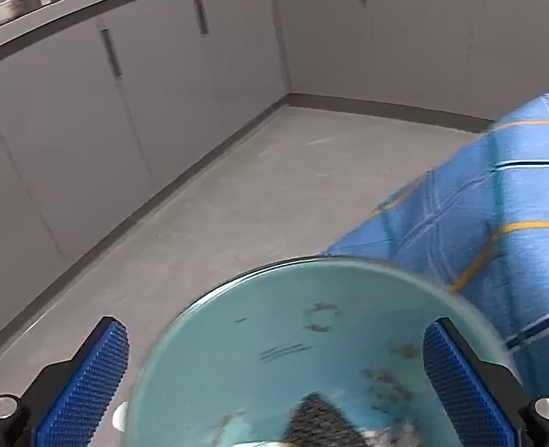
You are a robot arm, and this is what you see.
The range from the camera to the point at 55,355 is 100 cm.
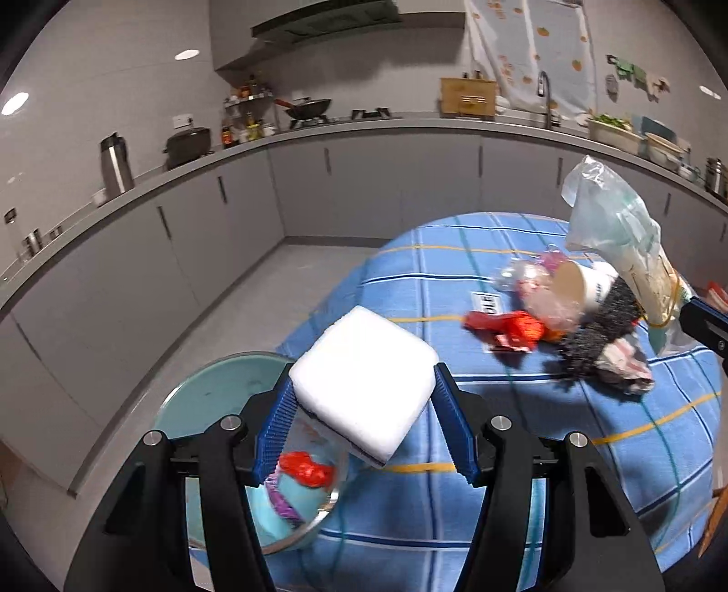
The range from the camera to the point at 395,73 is 146 cm.
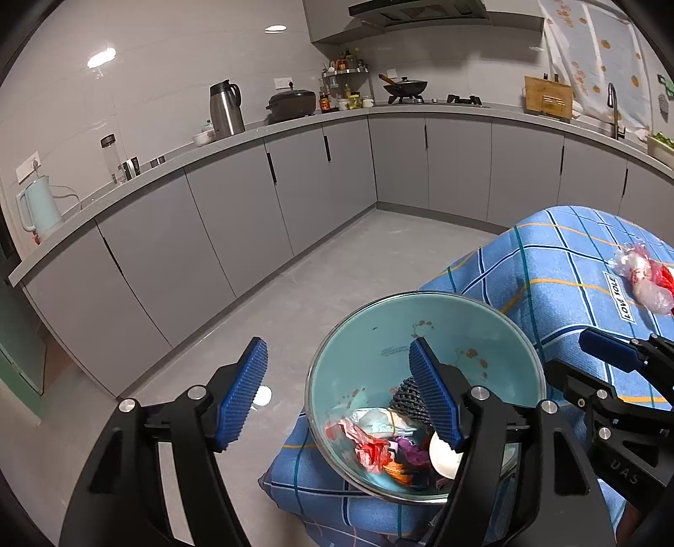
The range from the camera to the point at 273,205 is 120 cm.
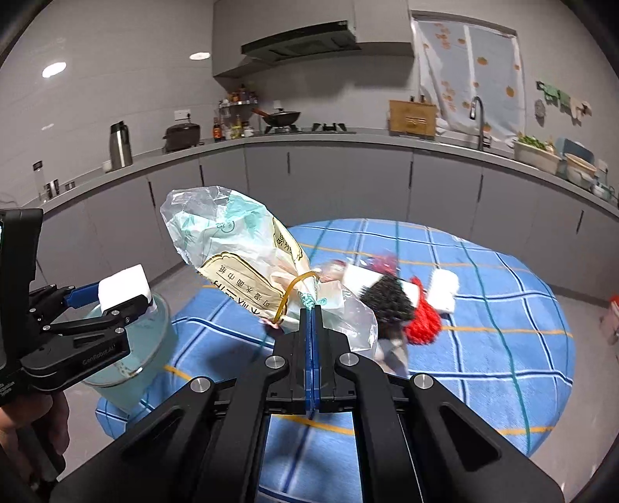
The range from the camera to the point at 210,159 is 148 cm.
